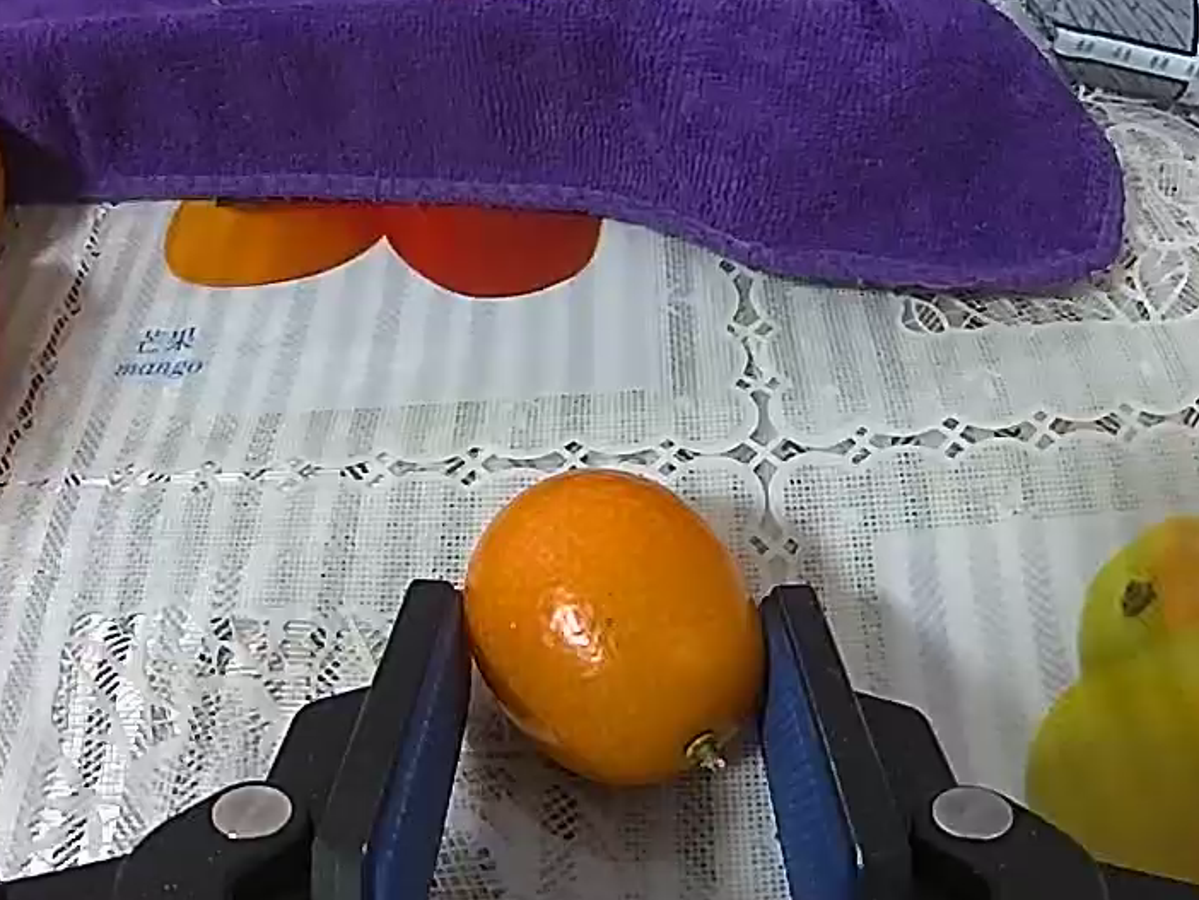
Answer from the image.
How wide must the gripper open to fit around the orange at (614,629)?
1.1 in
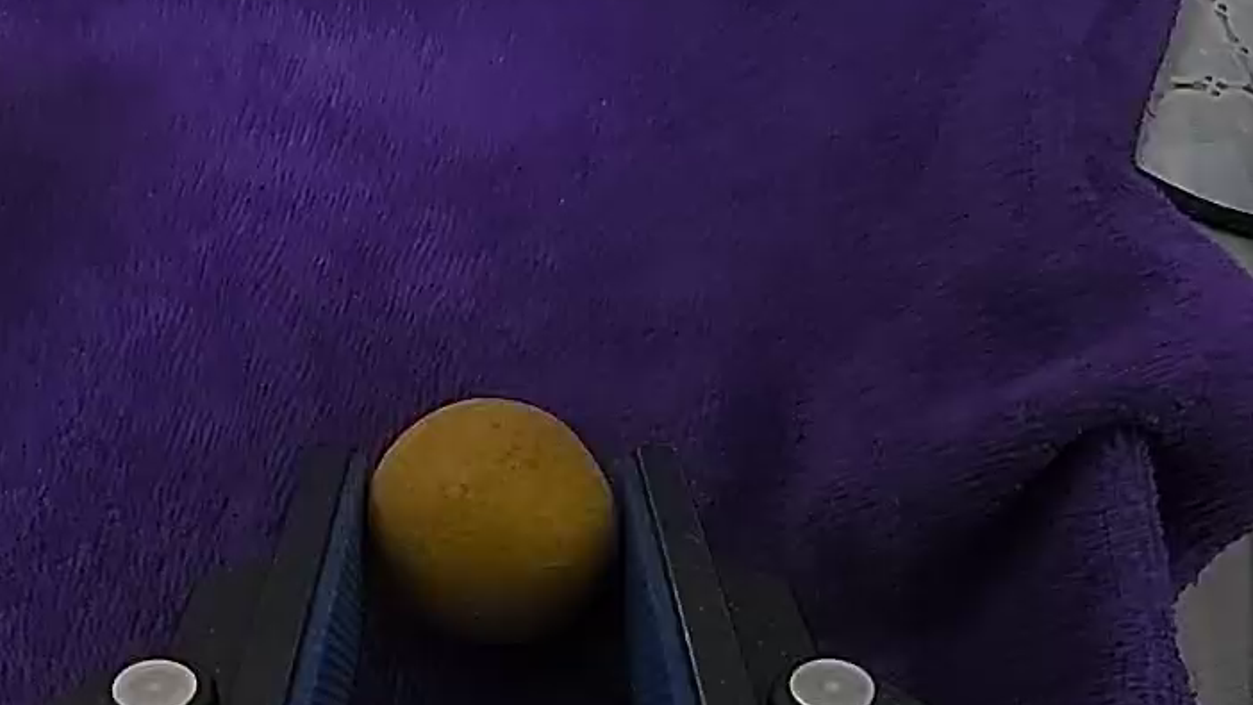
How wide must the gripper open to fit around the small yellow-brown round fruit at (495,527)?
0.9 in
